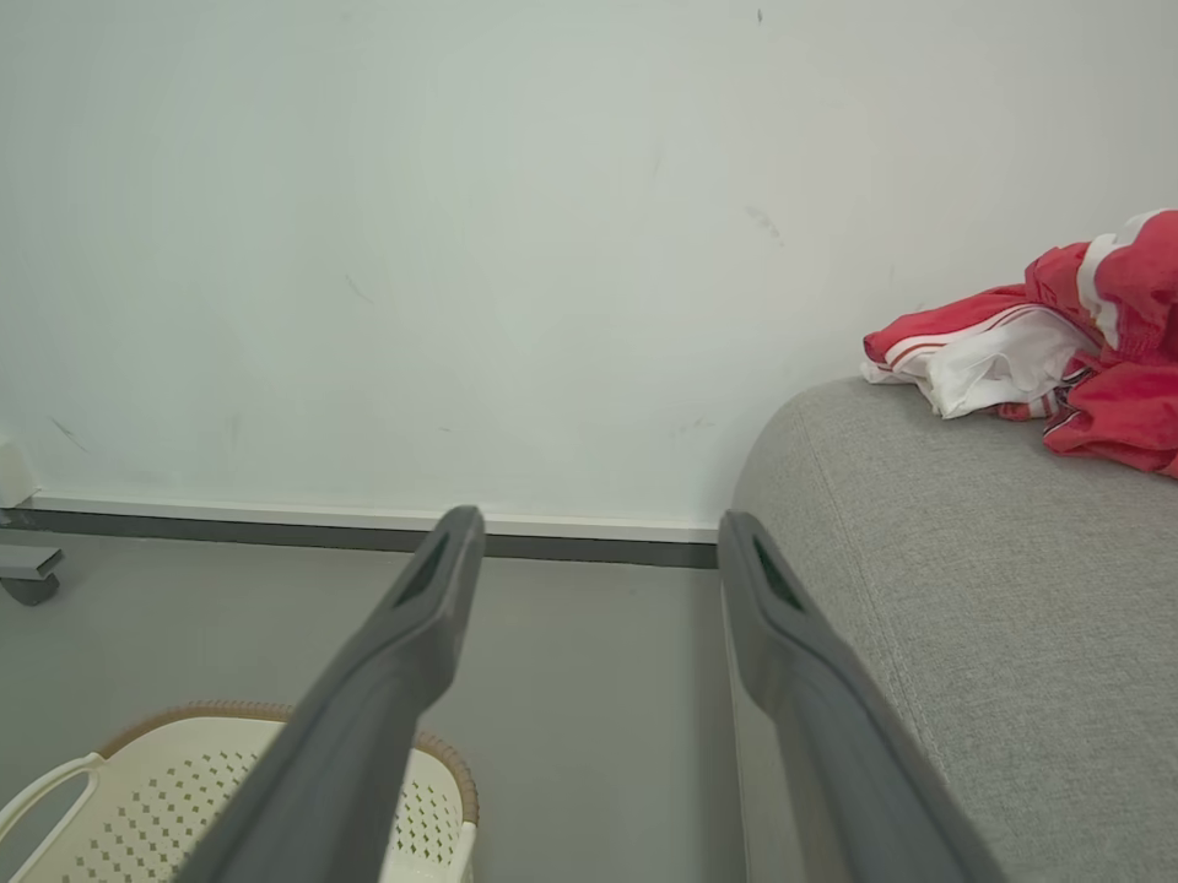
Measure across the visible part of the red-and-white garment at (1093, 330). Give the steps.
Physical span ≈ 12.7 cm
Edges: (1062, 248), (1147, 470)
Apparent span = √((1147 - 1062)² + (470 - 248)²) = 238 px
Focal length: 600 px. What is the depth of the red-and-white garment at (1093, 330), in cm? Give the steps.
Distance from the camera = focal length × physical span / apparent span = 600 × 12.7 / 238 = 32.0 cm
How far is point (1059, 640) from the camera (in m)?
0.238
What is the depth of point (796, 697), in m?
0.073
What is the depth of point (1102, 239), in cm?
29.1
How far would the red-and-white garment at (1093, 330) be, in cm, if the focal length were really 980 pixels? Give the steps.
Distance from the camera = focal length × physical span / apparent span = 980 × 12.7 / 238 = 52.3 cm
